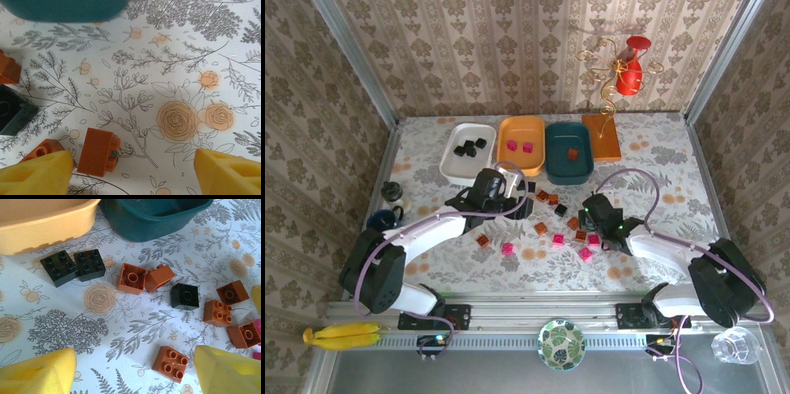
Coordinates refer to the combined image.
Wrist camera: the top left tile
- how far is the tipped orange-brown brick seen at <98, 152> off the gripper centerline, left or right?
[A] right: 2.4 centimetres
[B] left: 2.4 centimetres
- B
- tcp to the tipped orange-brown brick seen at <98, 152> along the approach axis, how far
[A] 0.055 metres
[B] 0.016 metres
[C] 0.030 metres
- B
